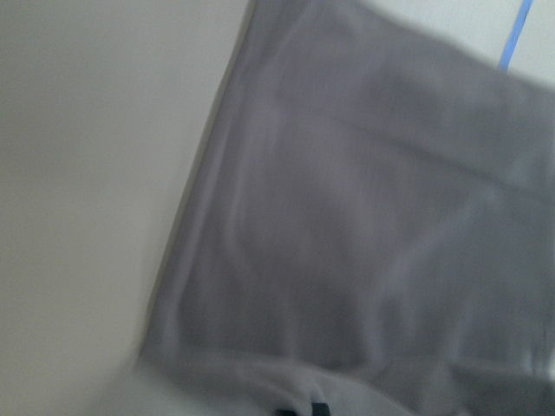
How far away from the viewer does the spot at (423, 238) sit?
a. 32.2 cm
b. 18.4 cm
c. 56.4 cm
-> a. 32.2 cm
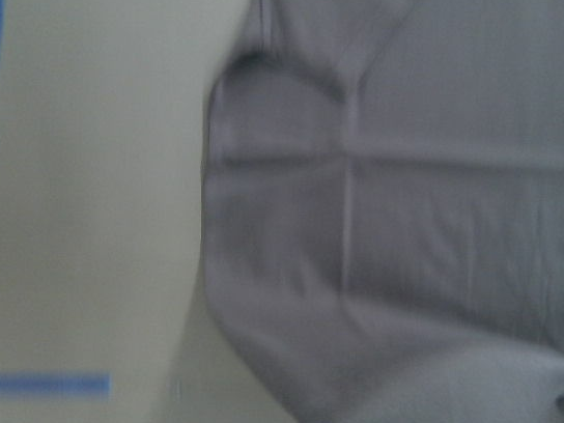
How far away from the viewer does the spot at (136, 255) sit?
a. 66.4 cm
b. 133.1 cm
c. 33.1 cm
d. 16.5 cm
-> c. 33.1 cm
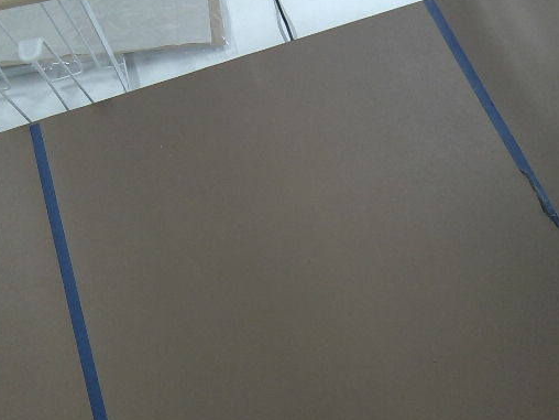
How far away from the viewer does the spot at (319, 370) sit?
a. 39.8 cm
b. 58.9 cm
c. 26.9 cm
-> a. 39.8 cm
